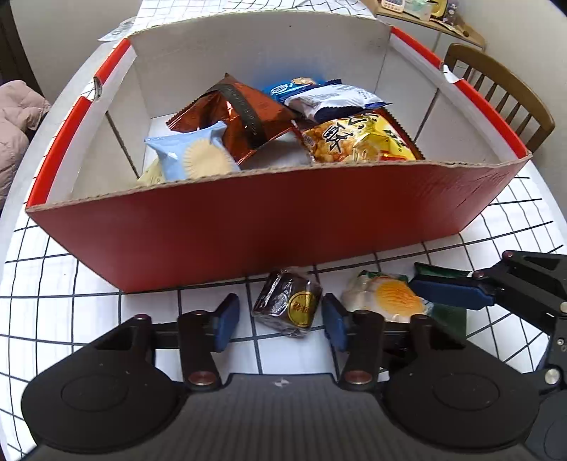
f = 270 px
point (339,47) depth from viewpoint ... 226 mm
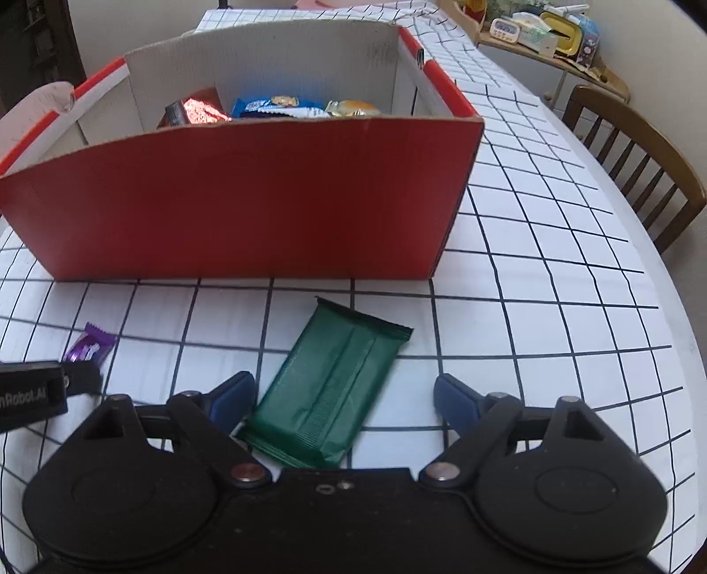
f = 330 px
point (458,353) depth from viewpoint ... 171 mm
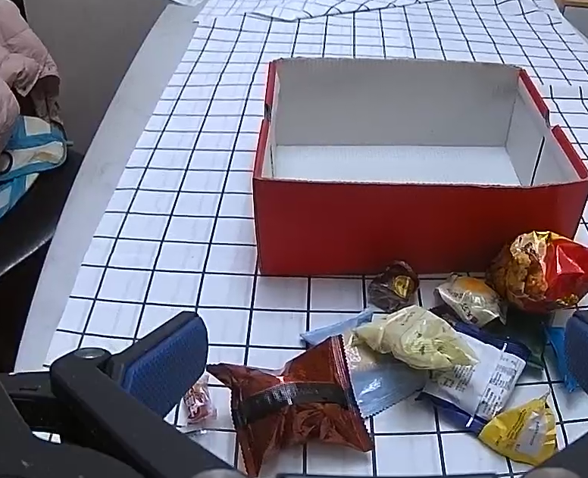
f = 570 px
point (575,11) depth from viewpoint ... 987 mm
